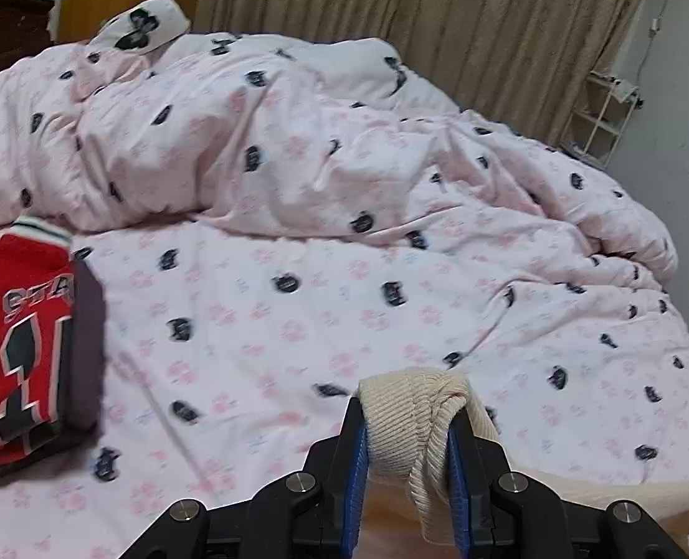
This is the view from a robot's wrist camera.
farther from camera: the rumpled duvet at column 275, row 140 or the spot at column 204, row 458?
the rumpled duvet at column 275, row 140
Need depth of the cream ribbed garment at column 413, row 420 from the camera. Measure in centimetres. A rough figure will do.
10 cm
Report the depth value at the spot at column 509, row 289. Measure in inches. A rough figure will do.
18 in
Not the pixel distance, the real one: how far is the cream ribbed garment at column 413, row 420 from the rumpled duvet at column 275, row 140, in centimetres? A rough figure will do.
41 cm
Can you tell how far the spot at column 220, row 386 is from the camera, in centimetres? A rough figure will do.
33 cm
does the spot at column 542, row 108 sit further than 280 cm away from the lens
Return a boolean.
false
